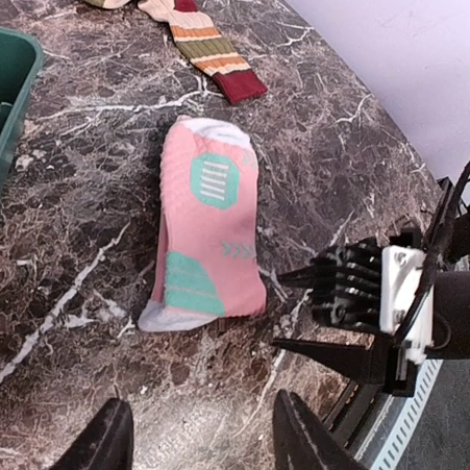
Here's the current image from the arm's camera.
1. the depth at the sock located at (207,277)?
A: 1.092m
B: 2.251m
C: 0.530m
D: 0.257m
D
2. Need the left-right offset of the sock located at (207,277) wrt the fingertips.
Right: 0.006m
